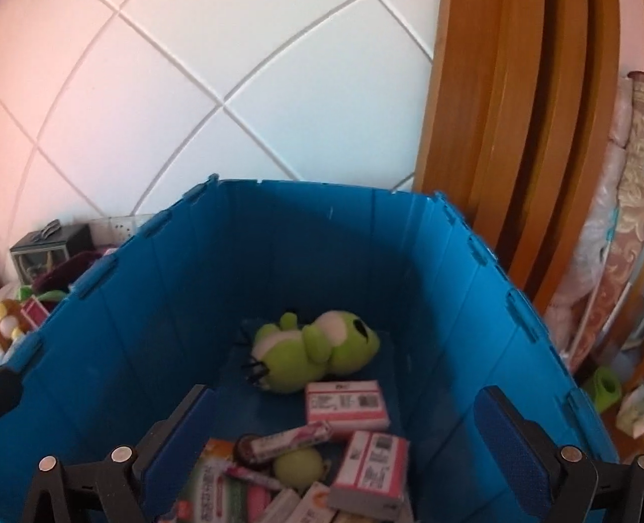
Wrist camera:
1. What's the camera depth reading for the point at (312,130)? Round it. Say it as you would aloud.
sixty-four centimetres
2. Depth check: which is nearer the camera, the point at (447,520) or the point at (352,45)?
the point at (447,520)
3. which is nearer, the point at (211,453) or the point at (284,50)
the point at (211,453)
